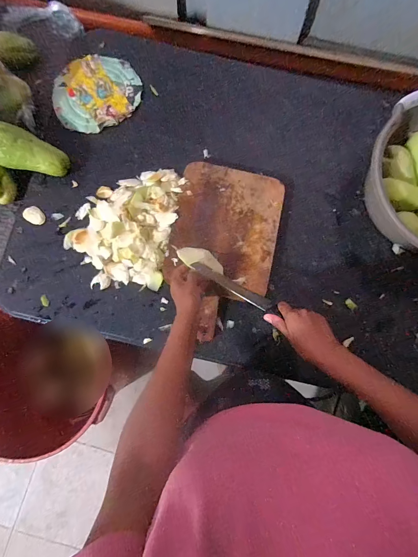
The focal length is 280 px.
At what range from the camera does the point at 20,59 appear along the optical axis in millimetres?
698

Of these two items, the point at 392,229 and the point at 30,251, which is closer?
the point at 392,229

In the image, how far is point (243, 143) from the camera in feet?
2.385

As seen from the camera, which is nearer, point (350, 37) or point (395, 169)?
point (395, 169)

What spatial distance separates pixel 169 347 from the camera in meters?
0.441

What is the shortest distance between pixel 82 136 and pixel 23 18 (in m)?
0.393

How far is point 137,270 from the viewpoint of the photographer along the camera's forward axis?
2.058 feet

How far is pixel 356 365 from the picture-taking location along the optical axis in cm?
44.5

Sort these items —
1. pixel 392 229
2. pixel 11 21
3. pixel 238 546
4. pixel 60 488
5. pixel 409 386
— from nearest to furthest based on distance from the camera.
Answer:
1. pixel 238 546
2. pixel 392 229
3. pixel 409 386
4. pixel 11 21
5. pixel 60 488

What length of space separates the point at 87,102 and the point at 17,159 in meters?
0.232

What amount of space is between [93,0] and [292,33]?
32.27 inches

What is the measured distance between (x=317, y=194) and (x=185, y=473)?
664mm

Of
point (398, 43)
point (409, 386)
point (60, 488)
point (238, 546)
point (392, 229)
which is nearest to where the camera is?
point (238, 546)

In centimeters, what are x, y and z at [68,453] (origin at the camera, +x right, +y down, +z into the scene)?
(-65.2, 81.5, 129.8)

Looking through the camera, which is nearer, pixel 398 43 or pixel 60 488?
pixel 398 43

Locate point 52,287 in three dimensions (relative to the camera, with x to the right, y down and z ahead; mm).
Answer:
(-356, 20, 633)

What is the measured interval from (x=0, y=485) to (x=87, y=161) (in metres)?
1.565

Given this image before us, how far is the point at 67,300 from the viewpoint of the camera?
0.635 metres

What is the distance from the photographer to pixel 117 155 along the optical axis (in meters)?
0.680

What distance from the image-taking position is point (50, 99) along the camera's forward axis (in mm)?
692

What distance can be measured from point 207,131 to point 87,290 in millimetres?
497

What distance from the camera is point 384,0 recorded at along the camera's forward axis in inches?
40.99

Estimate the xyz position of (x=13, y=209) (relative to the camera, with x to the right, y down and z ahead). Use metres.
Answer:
(-0.469, -0.167, 0.669)
